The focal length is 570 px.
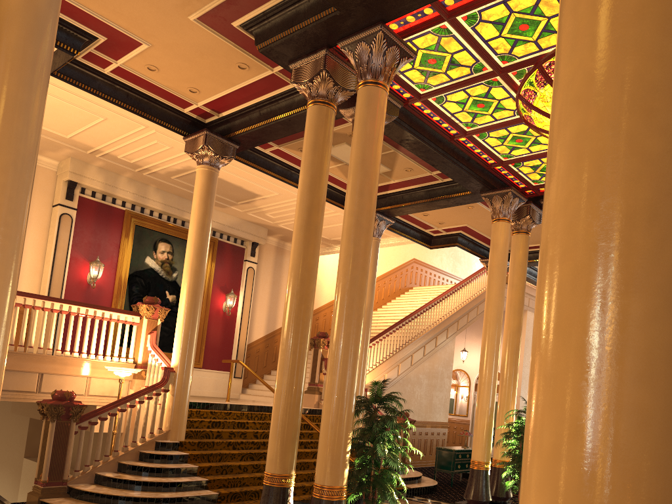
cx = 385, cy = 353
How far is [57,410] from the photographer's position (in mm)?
7568

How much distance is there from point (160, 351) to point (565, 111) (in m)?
9.49

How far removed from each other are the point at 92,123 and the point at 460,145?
6.56 m

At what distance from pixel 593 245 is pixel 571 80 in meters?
0.35

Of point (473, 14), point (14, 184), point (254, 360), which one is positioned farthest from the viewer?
point (254, 360)

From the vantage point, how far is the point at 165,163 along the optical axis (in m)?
11.8

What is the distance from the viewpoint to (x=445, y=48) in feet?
22.8

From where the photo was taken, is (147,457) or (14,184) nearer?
(14,184)

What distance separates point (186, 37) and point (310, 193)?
2.70m

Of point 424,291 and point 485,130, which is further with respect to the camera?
point 424,291

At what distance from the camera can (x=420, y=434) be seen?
1651cm

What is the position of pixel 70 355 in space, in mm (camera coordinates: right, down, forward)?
(-6735, 37, 12381)

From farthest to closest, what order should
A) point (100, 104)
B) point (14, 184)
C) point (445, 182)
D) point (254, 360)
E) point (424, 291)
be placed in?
point (424, 291) → point (254, 360) → point (445, 182) → point (100, 104) → point (14, 184)

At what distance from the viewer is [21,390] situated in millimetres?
8497

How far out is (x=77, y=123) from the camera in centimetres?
1029

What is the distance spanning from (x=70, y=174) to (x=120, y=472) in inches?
282

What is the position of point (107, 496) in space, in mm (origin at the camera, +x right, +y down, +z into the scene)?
(-3561, 1872, 7479)

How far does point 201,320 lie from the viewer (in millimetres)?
14802

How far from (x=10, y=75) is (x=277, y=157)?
288 inches

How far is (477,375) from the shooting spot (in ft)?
74.5

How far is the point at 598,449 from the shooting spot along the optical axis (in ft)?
3.15

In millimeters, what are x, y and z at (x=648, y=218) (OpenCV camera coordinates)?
(451, -230, 970)

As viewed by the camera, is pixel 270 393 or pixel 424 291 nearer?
pixel 270 393
